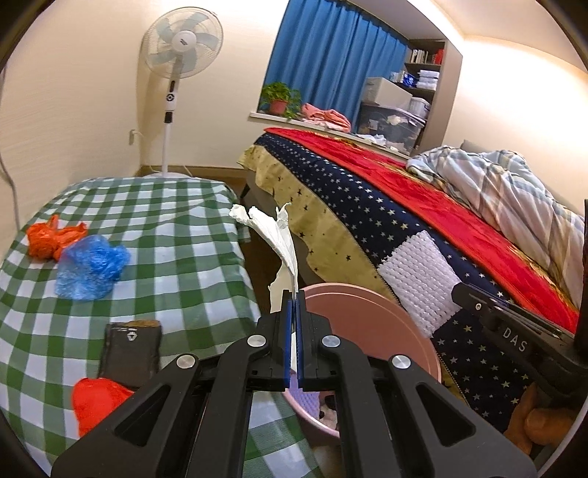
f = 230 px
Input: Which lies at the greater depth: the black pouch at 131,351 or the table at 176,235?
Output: the table
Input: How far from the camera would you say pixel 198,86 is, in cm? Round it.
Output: 111 cm
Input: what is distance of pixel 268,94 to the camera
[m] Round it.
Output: 1.49 m
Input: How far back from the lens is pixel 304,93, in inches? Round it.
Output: 77 in
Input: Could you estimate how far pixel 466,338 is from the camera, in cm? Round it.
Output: 23 cm
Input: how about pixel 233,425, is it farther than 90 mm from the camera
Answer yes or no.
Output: no
